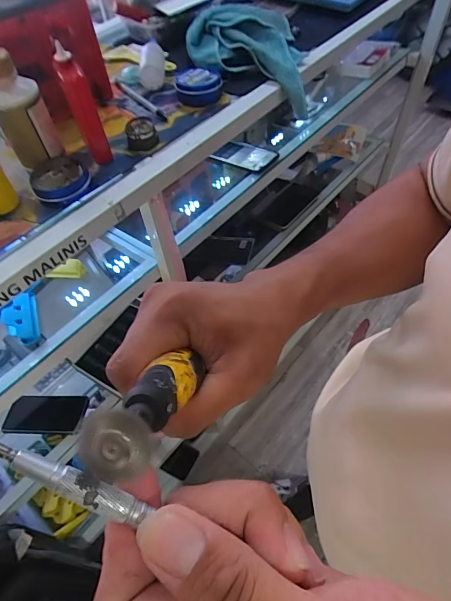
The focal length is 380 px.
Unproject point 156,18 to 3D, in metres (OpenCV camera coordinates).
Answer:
(-0.105, -0.432, 0.589)

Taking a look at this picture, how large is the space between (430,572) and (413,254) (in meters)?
0.223

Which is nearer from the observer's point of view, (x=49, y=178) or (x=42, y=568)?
(x=49, y=178)

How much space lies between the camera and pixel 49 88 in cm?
50.1

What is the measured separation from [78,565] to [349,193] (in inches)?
50.00

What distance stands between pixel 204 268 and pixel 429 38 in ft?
2.612

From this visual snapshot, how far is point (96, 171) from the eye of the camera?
44.5 cm

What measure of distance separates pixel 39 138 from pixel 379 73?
86.2 cm

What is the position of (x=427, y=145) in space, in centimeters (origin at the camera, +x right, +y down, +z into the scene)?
(114.6, -87.9, 218.3)

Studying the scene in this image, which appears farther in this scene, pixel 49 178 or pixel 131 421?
pixel 49 178

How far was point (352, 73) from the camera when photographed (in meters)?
0.922

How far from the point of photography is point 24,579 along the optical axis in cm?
58.8

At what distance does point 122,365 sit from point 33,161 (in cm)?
34.1

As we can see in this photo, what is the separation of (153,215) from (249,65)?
256 mm

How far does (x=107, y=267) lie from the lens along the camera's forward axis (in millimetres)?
924

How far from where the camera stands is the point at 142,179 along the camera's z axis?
444 millimetres

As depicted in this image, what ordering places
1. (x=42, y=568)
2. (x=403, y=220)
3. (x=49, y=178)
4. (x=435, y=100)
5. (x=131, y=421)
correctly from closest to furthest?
(x=131, y=421), (x=403, y=220), (x=49, y=178), (x=42, y=568), (x=435, y=100)

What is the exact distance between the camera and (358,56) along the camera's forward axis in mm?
887

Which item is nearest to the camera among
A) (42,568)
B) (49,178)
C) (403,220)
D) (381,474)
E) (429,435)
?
(429,435)

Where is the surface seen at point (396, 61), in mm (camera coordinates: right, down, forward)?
(423, -592, 952)

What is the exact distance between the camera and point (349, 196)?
1334 mm

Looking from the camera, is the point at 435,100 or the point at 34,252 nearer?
the point at 34,252

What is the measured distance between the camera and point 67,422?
989 mm
